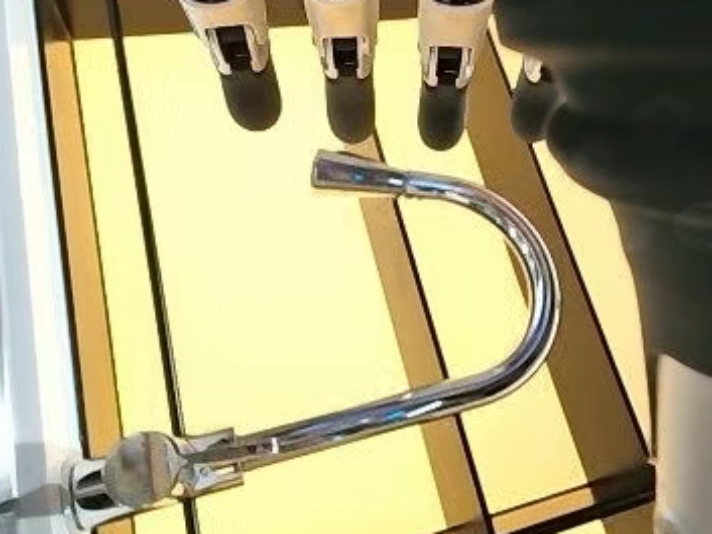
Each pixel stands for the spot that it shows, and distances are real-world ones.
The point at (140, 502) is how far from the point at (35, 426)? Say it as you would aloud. Nine centimetres
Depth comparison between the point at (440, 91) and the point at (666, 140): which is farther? The point at (440, 91)
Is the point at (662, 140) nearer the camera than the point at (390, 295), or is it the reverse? The point at (662, 140)
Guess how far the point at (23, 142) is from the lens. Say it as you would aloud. Forty-eight centimetres
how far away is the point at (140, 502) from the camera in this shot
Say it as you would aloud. Thirty-seven centimetres
